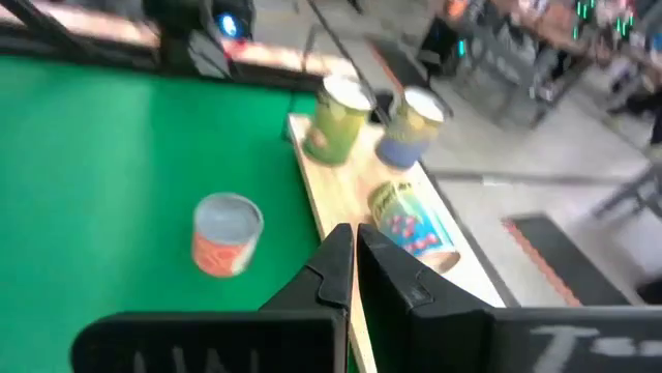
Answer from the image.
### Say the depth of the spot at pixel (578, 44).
2864 millimetres

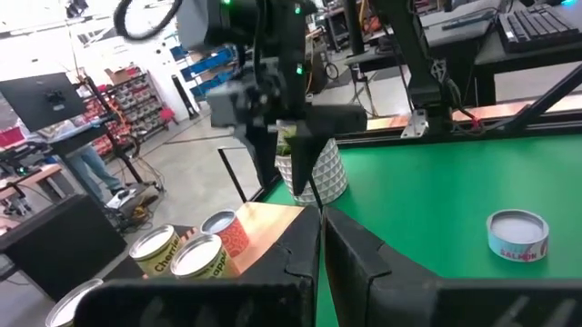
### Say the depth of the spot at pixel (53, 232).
2157 millimetres

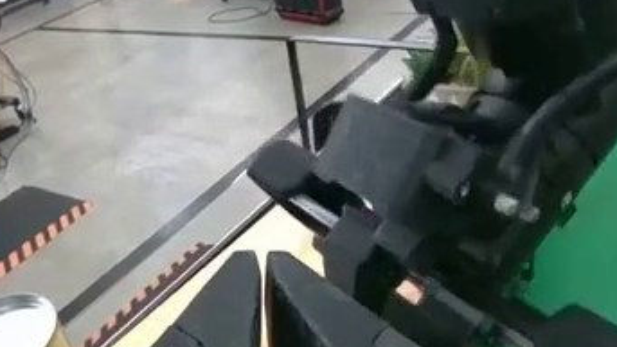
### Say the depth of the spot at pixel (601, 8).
206 millimetres

